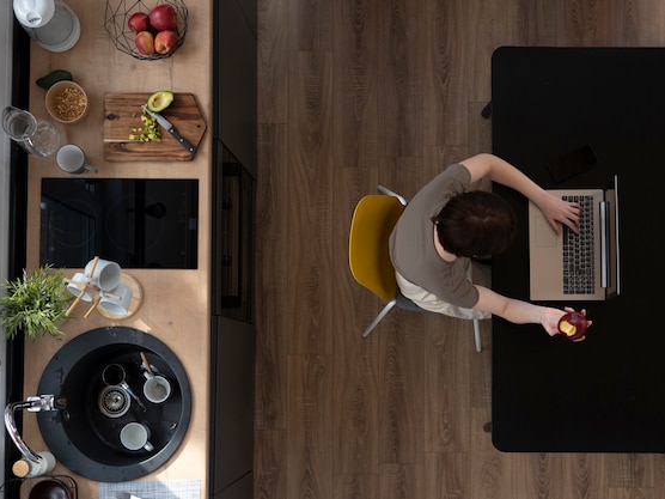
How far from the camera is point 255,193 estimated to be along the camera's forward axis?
2717mm

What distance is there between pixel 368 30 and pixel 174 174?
1.41m

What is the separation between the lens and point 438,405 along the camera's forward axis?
8.63ft

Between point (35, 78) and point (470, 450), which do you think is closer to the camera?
point (35, 78)

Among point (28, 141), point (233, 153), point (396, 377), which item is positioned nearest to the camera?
point (28, 141)

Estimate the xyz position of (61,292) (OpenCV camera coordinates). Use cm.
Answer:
(-84, 13, 175)

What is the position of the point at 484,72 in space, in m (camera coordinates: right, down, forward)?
(0.74, -0.86, 2.76)

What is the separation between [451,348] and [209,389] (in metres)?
1.25

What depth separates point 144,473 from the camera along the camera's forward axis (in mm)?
1756

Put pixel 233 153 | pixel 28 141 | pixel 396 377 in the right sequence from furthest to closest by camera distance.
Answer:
pixel 396 377
pixel 233 153
pixel 28 141

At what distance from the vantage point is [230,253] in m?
2.24

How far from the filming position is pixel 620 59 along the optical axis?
73.1 inches

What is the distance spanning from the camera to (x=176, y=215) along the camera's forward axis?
1.90 m

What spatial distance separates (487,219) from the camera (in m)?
1.55

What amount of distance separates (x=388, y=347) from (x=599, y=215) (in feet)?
3.84

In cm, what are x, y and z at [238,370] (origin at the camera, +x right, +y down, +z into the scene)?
(-38, 49, 229)

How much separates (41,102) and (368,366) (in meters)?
1.71

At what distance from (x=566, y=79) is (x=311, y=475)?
1.96m

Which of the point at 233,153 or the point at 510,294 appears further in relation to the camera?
the point at 233,153

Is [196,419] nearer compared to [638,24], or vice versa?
[196,419]

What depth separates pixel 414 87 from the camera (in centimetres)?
275

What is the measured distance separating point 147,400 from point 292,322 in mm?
874

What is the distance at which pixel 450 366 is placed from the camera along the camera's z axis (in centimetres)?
264
